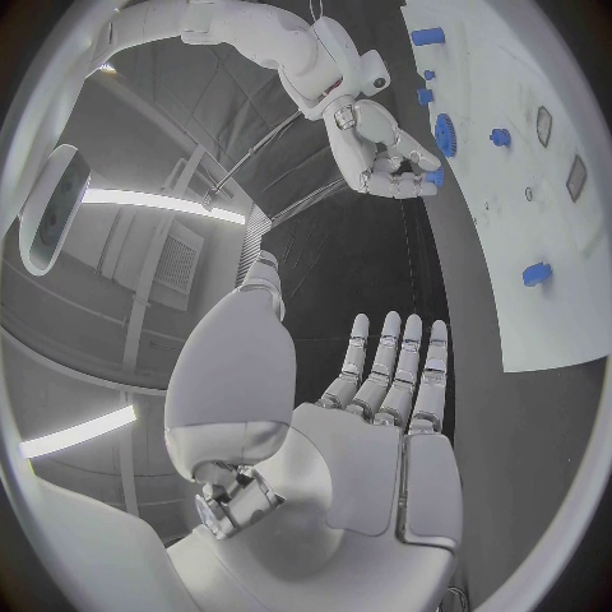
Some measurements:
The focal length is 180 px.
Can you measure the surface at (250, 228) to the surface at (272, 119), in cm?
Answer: 133.9 cm
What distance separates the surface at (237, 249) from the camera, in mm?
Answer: 2151 mm
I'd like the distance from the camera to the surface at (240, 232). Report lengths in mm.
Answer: 2159 mm
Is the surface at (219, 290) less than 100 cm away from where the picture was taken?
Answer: nope
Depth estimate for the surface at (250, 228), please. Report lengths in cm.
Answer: 207.5 cm
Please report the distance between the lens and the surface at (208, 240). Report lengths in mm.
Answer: 2086 mm
